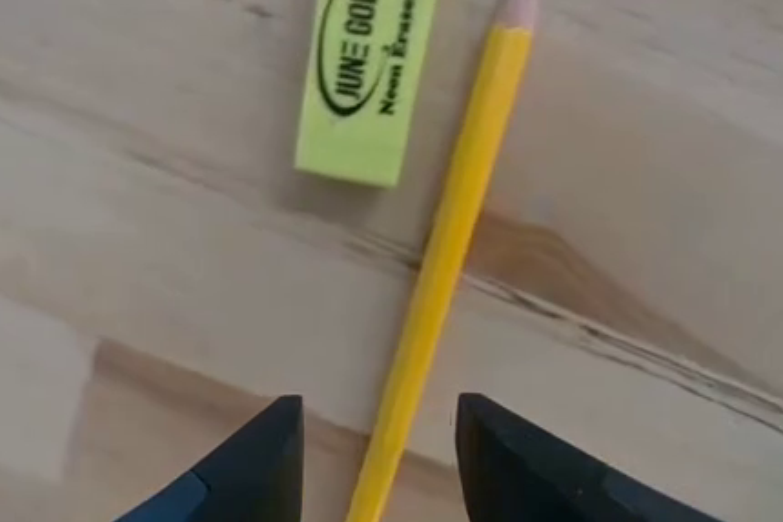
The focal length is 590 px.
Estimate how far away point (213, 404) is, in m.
0.131
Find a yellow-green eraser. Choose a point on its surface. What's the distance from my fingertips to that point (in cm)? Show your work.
Where the fingertips would meet: pixel (389, 418), depth ≈ 10.9 cm
Yellow-green eraser: pixel (366, 80), depth ≈ 10.4 cm
Forward = object depth - fingertip depth = 10.4 - 10.9 = -0.5 cm
Right of the fingertips ≈ -0.4 cm
Down from the fingertips ≈ -6.0 cm
Total distance = √(forward² + right² + down²) = √((-0.5)² + (-0.4)² + (-6.0)²) = 6.0 cm
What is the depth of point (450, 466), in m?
0.135
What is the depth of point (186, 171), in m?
0.114
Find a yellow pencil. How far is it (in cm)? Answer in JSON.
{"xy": [439, 282], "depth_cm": 11.6}
